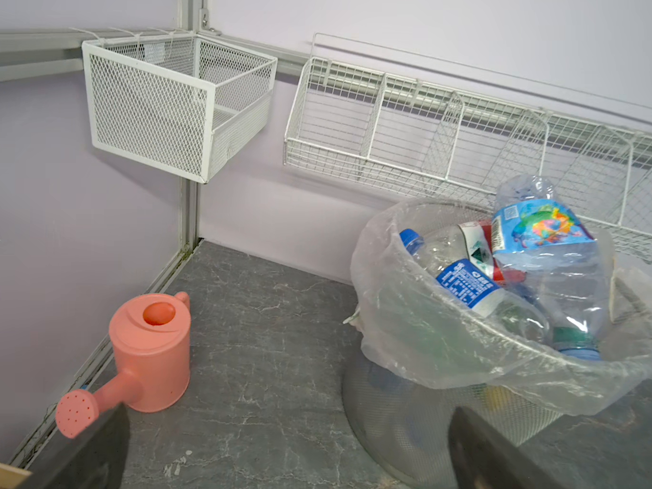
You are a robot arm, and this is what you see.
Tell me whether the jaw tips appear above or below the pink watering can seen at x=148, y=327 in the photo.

The jaw tips appear below the pink watering can seen at x=148, y=327 in the photo.

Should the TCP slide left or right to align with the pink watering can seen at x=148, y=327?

Looks like left.

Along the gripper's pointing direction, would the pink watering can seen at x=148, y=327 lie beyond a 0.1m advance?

Yes

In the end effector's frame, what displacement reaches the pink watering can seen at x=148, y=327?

Shift 0.159m to the left, 0.173m down and 0.249m forward.

